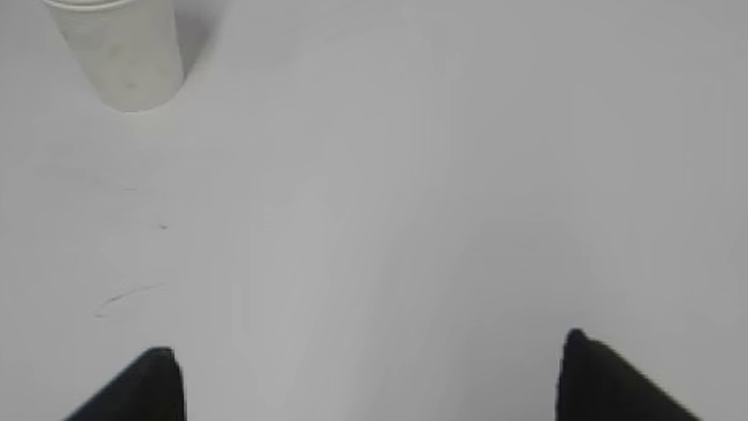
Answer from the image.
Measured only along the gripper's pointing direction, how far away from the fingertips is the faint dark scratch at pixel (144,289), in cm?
24.0 cm
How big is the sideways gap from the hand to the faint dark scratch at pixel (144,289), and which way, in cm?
left: 10.9 cm
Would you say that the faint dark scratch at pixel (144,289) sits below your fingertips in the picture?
no
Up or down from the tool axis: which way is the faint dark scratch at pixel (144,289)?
down
